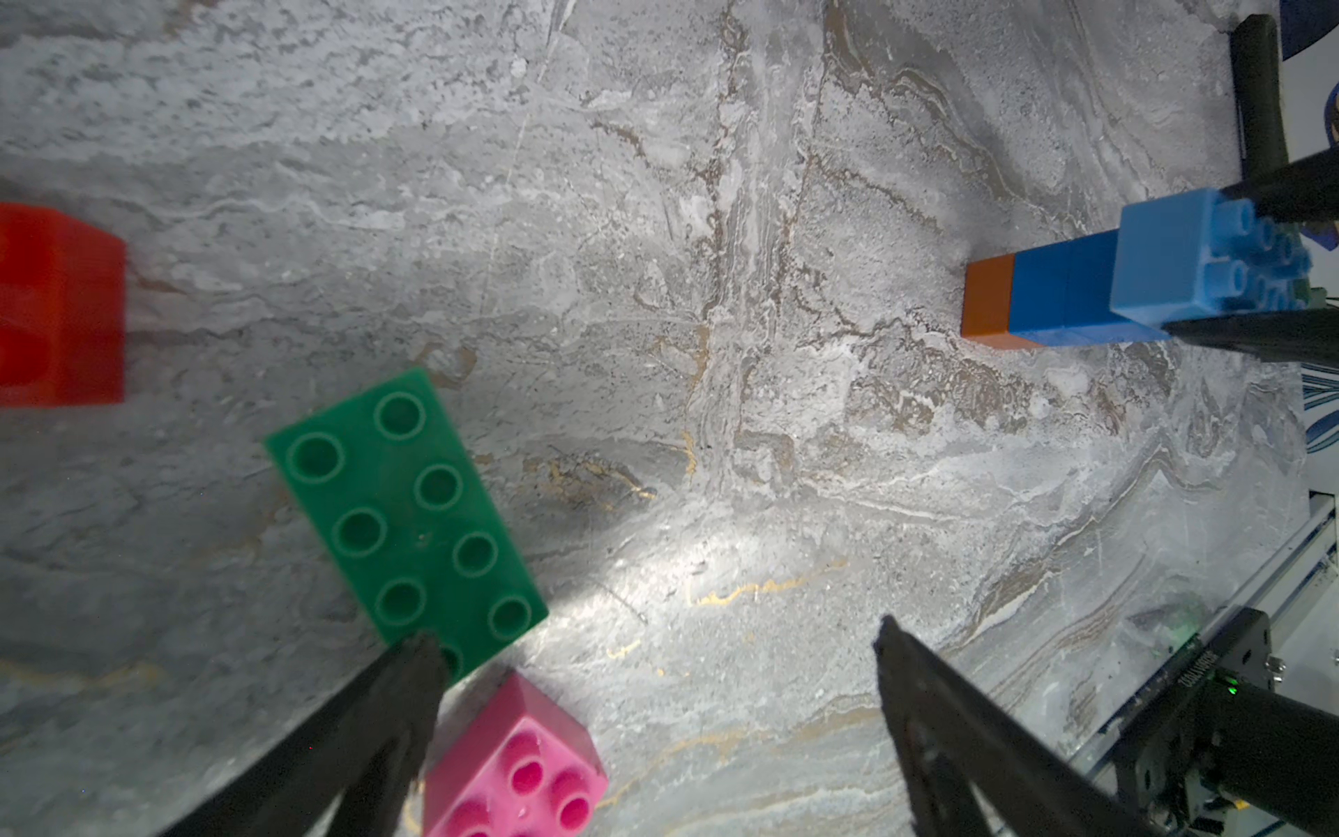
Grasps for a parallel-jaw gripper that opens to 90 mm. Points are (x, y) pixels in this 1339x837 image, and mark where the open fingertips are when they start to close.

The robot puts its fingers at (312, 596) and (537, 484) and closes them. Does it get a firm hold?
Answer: Yes

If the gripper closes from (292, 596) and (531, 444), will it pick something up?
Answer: Yes

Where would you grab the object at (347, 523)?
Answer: [[307, 589], [527, 462]]

